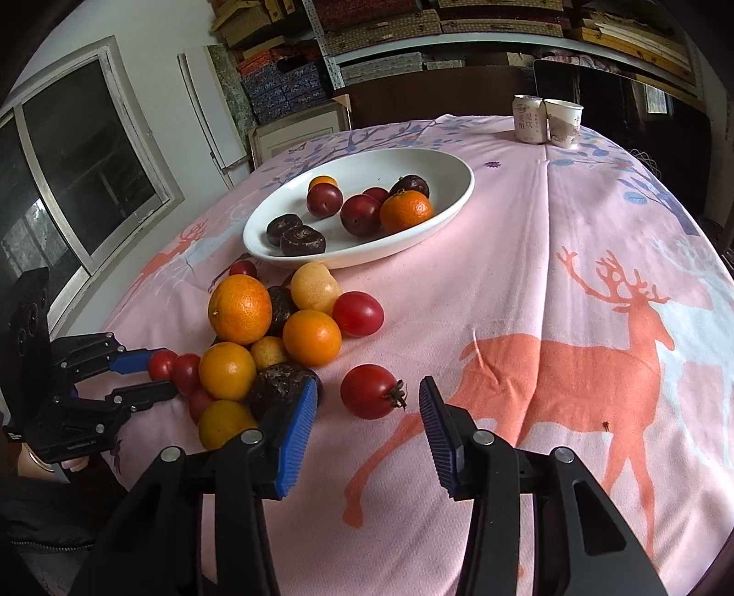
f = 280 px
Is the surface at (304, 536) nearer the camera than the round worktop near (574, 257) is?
Yes

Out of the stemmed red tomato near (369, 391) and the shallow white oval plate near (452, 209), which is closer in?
The stemmed red tomato, I think.

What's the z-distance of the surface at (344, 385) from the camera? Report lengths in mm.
About 140 millimetres.

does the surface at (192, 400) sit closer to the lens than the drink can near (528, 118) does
Yes

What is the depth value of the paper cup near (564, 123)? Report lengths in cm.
30.8 centimetres or so.

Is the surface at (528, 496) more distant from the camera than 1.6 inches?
Yes

